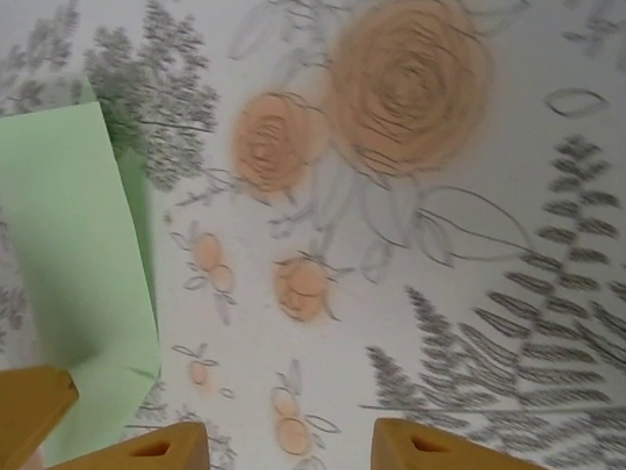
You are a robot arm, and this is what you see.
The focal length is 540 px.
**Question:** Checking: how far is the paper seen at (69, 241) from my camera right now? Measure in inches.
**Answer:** 7.9 in.

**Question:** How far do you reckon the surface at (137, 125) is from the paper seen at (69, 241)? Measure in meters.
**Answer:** 0.055 m.

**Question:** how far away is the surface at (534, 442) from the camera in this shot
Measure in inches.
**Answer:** 4.3 in.

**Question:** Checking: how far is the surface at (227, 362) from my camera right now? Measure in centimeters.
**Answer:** 16.7 cm.

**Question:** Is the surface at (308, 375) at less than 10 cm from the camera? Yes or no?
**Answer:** No.

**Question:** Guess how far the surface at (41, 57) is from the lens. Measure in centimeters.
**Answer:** 22.2 cm.

